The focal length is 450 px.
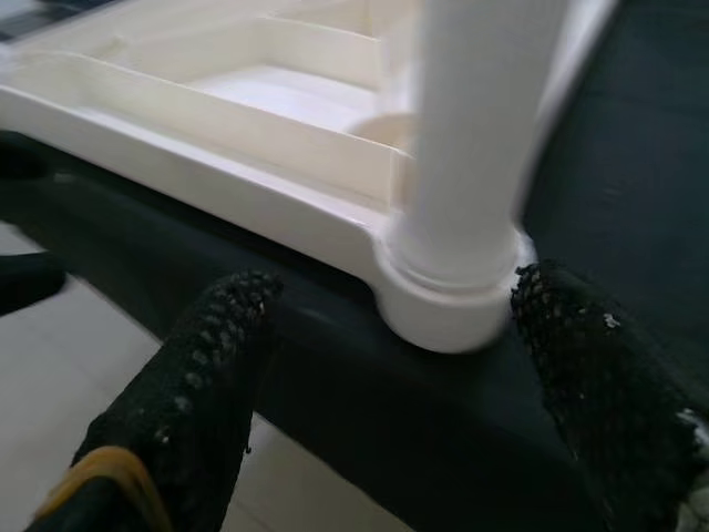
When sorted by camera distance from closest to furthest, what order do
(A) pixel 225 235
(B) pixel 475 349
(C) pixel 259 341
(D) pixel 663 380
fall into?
1. (D) pixel 663 380
2. (C) pixel 259 341
3. (B) pixel 475 349
4. (A) pixel 225 235

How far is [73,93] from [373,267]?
0.234 m

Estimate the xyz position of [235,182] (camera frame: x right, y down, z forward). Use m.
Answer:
(-0.048, -0.030, 0.179)

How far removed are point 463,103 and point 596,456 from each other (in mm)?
71

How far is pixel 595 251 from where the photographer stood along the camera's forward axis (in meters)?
0.183

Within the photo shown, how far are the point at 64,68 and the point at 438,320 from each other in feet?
0.869

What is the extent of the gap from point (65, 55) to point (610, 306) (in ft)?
0.995

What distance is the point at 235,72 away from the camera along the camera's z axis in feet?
1.058

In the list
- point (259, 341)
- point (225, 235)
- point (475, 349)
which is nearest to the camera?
point (259, 341)

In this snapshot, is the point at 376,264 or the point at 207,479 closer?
the point at 207,479

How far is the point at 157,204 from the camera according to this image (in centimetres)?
21.8

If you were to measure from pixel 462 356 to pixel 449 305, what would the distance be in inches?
0.99

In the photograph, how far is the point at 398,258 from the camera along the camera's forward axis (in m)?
0.137

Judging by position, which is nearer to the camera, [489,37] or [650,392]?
[650,392]

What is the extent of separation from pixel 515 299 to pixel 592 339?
26mm

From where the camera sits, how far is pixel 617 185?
212mm

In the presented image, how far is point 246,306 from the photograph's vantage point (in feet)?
0.273

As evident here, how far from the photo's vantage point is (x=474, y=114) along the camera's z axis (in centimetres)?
9.7

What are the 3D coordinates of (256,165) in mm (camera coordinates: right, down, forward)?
(-50, -46, 225)

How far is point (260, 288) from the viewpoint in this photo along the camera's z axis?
3.56 inches

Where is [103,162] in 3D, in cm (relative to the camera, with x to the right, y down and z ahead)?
(-12.9, -4.9, 22.8)

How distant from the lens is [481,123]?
0.320 feet

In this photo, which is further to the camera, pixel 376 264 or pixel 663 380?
pixel 376 264
